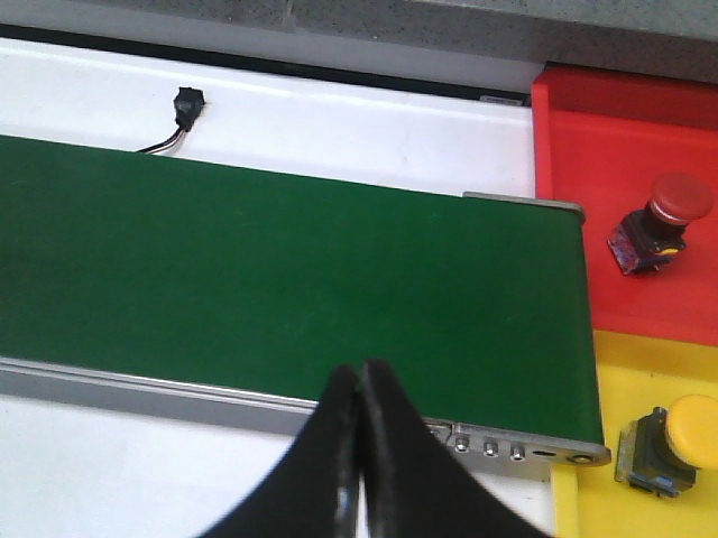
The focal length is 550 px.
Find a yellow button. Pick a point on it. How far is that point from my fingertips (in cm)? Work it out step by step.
Where the fingertips would meet: pixel (366, 406), depth ≈ 11.7 cm
Yellow button: pixel (675, 442), depth ≈ 27.9 cm
Forward = object depth − fingertip depth = 27.9 − 11.7 = 16.2 cm
Right of the fingertips ≈ 15.7 cm
Down from the fingertips ≈ 6.1 cm
Distance = √(forward² + right² + down²) = √(16.2² + 15.7² + 6.1²) = 23.4 cm
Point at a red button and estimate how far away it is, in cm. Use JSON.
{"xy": [660, 221], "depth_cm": 35.7}
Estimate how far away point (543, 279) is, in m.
0.320
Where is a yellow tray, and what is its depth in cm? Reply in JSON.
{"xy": [628, 370], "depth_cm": 35.9}
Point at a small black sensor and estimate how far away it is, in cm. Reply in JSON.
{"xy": [185, 104], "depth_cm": 46.8}
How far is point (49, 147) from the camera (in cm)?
36.3
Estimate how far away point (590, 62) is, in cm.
44.4
